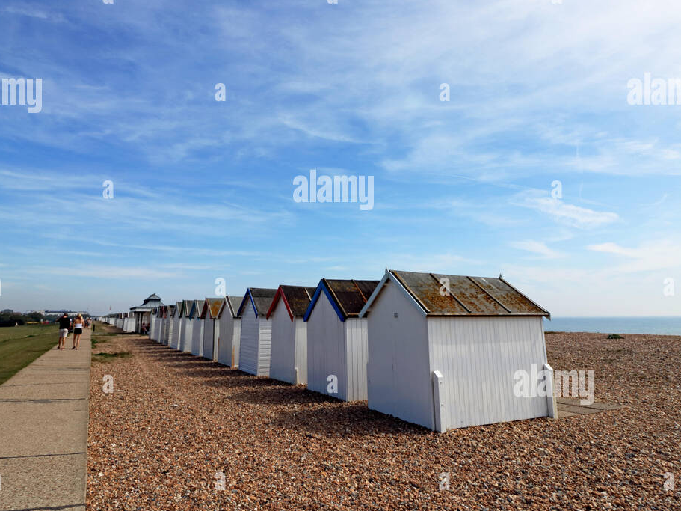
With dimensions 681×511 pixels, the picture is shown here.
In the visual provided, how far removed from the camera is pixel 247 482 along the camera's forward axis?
8.28 metres

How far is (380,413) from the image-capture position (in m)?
14.3

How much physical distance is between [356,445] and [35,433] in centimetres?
723

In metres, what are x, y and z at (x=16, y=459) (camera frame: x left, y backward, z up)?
(5.90, -8.57, -3.71)

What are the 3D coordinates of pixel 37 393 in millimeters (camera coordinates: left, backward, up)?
(10216, -15691, -4640)

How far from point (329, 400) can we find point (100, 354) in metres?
23.1

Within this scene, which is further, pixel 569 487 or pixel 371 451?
pixel 371 451

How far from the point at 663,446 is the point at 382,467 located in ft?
20.5

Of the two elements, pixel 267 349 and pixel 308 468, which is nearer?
pixel 308 468

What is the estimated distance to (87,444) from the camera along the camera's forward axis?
10.1 meters

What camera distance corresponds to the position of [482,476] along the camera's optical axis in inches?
344

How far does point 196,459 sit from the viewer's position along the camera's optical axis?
9765 mm

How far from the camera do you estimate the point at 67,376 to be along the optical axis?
20325 mm

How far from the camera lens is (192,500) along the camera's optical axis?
24.3 feet

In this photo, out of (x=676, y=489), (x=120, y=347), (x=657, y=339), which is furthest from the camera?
(x=120, y=347)

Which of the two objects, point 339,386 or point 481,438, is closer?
point 481,438

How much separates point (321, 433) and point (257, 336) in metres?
12.6

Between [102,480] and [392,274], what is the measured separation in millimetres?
8667

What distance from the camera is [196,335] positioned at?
36152 mm

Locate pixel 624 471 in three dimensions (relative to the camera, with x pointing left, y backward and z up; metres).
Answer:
(-5.19, -8.82, -3.94)

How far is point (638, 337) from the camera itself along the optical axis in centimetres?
3611

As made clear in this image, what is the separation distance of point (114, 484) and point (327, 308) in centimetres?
1093

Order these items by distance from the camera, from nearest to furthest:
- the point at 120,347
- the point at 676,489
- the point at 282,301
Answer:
the point at 676,489
the point at 282,301
the point at 120,347
